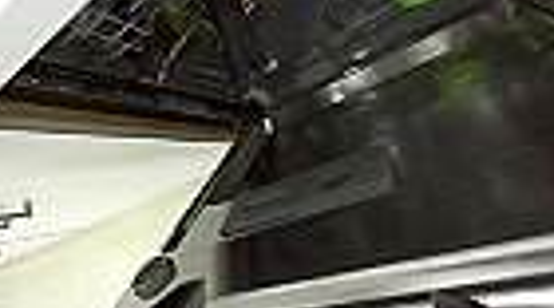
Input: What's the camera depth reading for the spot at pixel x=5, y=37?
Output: It's 22.8 centimeters away.
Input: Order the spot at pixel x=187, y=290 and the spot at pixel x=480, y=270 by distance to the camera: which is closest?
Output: That's the spot at pixel x=187, y=290.
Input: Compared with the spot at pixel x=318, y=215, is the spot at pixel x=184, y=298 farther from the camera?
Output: no
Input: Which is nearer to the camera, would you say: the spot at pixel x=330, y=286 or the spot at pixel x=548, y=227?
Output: The spot at pixel x=548, y=227 is nearer the lens.
